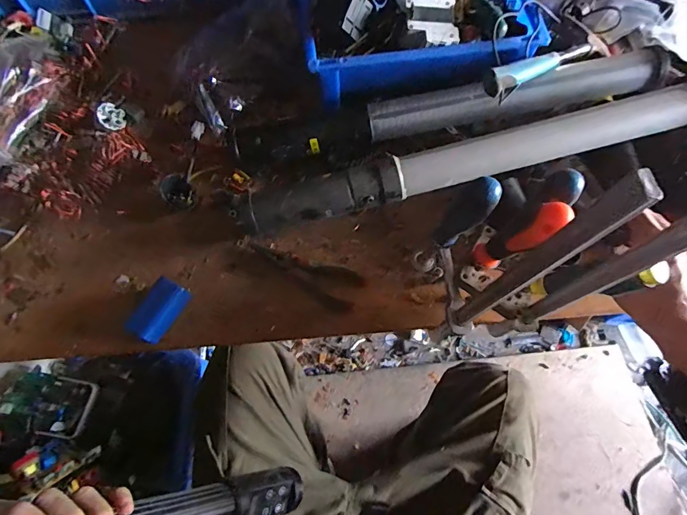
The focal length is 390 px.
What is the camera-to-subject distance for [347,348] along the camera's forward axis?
116.9 cm

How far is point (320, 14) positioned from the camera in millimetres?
534

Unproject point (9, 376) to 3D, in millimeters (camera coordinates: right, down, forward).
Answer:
(-612, 219, 713)

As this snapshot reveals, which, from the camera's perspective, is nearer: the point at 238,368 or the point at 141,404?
the point at 238,368

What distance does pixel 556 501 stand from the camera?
39.12 inches

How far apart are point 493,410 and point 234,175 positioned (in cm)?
52.2

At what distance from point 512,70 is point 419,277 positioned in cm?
26.0

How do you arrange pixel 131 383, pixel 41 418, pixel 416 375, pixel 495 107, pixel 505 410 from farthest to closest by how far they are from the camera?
pixel 416 375 > pixel 131 383 > pixel 41 418 > pixel 505 410 > pixel 495 107

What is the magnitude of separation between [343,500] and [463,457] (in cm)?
18.3

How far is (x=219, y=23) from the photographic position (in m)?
0.562

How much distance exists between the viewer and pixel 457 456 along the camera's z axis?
0.571 metres

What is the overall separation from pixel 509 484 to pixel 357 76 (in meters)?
0.601

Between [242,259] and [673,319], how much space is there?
45.7cm

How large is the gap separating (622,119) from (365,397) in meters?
0.887

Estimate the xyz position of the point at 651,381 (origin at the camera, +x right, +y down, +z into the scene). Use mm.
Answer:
(324, 130, 409)

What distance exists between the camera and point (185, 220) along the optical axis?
0.513m

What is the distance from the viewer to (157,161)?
557 millimetres

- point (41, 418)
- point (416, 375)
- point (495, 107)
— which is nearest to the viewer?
point (495, 107)

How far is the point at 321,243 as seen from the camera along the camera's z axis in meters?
0.509

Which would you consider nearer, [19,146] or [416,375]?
[19,146]

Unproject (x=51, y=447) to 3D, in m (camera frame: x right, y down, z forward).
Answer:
(-0.456, 0.297, 0.606)

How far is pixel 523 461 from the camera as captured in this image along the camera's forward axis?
0.560 meters

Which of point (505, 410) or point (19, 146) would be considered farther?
point (505, 410)
